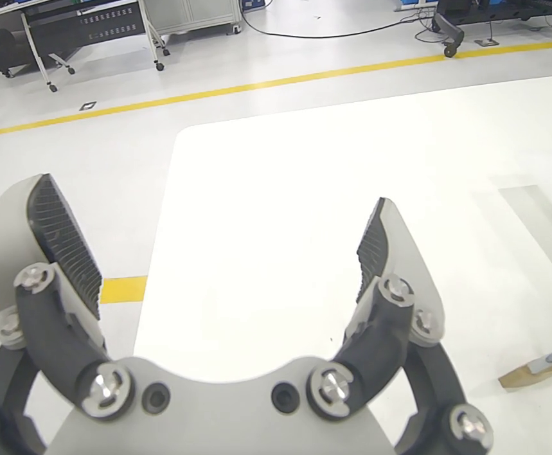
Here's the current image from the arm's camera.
**The spot at column 157, row 133 nearer to the lens than the spot at column 354, row 36?**
yes

**Can you see whether the spot at column 486, row 115 or the spot at column 419, row 75 is farther from the camera?**
The spot at column 419, row 75.

**Roughly how far is the spot at column 392, row 44 from the spot at column 486, row 115 in the actual scene in cm?**
The distance is about 233 cm.

